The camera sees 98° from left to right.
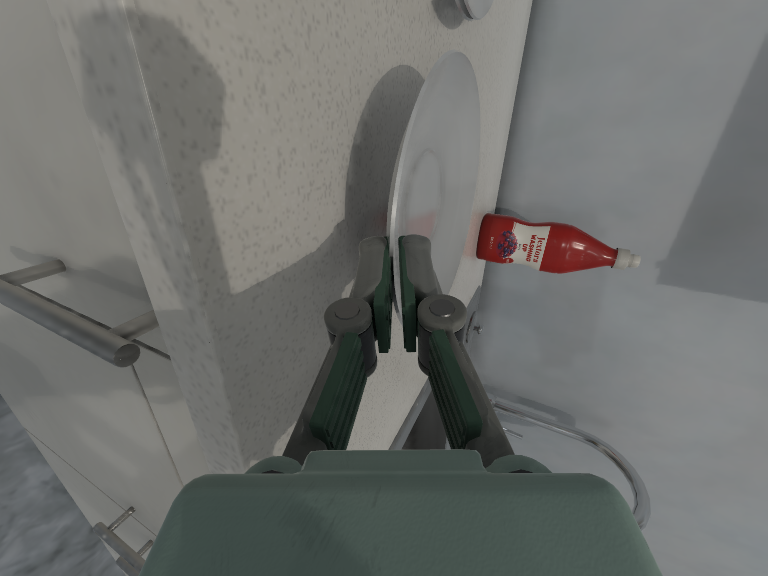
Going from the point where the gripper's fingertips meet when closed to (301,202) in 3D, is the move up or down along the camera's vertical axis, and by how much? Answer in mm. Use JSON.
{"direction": "up", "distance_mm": 31}

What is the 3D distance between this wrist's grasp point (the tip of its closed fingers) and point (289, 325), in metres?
0.053

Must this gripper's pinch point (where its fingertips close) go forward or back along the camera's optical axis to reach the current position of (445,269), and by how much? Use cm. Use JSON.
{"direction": "forward", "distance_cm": 10.0}

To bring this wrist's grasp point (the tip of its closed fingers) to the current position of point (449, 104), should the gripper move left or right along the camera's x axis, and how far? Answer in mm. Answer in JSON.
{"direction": "right", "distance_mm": 30}

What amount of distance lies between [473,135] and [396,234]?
0.110 m

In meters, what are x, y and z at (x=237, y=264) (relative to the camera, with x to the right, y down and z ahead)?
(-0.051, -0.008, 0.114)

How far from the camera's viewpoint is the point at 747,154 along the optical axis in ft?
1.534

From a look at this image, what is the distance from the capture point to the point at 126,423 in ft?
1.098

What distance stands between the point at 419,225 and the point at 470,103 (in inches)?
3.07

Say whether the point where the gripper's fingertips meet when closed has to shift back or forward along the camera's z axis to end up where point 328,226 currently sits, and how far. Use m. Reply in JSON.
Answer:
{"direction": "forward", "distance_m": 0.022}

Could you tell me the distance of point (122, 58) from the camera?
0.077m

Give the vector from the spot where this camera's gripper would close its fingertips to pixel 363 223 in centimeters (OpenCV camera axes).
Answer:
(-1.6, -3.3, 5.2)

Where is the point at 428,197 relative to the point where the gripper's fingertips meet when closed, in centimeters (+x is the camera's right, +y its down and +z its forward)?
(2.1, -4.9, 5.9)

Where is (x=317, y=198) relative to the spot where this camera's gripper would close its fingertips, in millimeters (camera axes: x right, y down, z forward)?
(-34, -35, 9)

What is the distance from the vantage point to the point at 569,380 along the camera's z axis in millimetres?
725

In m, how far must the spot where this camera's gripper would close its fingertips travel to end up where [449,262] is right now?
0.113

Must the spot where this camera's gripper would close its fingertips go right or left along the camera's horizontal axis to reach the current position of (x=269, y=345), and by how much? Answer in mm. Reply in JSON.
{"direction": "left", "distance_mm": 53}

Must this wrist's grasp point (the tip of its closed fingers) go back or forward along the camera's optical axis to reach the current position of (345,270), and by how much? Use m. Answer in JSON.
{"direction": "forward", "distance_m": 0.045}

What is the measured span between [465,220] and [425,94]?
0.126 meters

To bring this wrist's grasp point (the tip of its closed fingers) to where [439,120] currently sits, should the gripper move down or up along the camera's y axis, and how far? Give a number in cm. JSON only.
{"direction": "up", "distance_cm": 8.4}
